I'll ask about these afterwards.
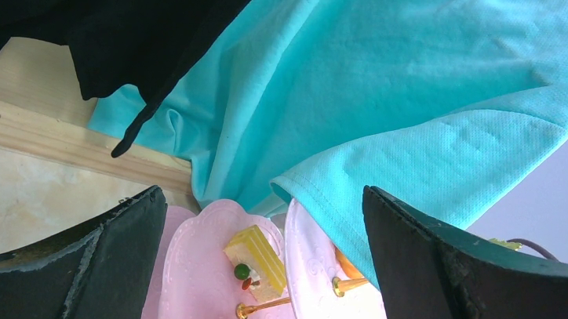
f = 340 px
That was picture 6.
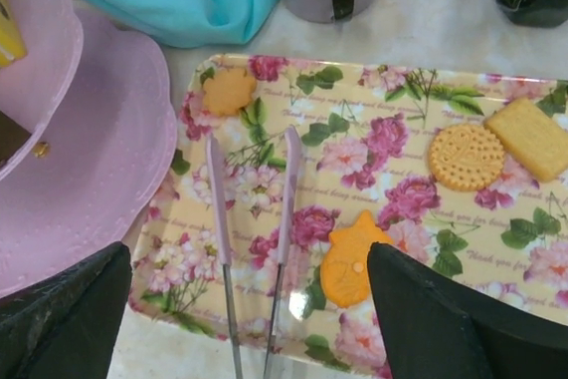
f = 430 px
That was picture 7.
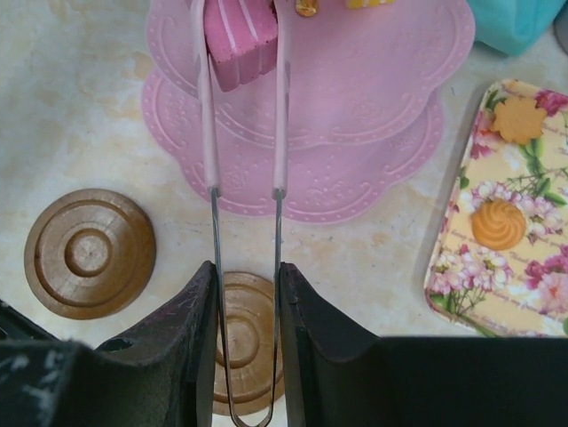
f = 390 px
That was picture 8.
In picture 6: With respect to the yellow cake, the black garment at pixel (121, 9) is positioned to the left in the frame.
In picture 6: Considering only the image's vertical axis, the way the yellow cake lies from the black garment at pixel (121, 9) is down.
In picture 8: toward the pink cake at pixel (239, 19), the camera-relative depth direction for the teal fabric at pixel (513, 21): closer
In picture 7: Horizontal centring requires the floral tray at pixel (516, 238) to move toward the left.
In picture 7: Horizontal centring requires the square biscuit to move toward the left.
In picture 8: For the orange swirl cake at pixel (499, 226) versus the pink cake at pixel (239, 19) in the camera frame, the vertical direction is down.
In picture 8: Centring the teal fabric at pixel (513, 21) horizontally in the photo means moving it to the left.
